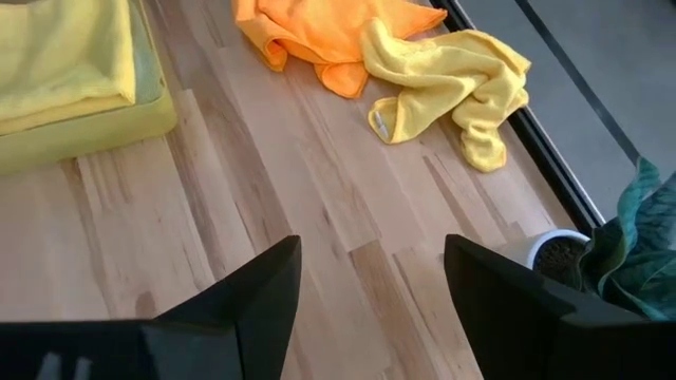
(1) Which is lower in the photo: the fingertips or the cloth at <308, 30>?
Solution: The fingertips are lower in the photo.
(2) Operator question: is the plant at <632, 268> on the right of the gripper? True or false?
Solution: True
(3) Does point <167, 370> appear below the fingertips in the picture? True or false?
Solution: True.
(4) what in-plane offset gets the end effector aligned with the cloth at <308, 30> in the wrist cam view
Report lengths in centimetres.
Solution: 5.6 centimeters to the left and 9.4 centimeters up should do it.
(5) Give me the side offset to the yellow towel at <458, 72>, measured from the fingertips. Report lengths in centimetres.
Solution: 13.0 centimeters to the right.
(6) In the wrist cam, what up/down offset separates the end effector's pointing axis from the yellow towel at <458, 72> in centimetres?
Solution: 4.4 centimeters up in the tool frame.
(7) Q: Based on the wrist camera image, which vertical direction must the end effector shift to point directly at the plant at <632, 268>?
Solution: Move the hand down.
